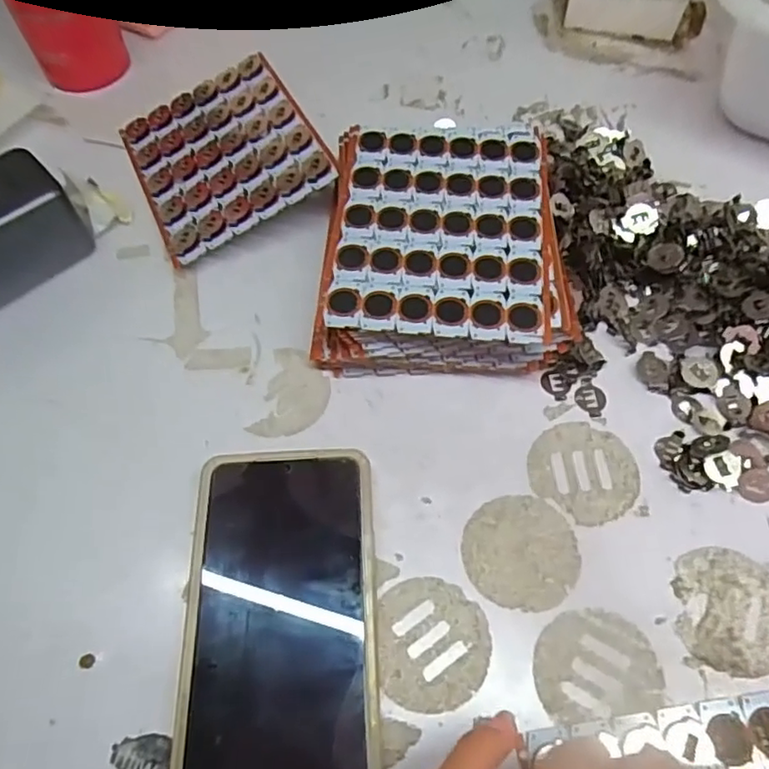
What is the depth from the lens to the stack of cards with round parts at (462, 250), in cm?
35.3
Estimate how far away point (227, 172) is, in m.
0.40
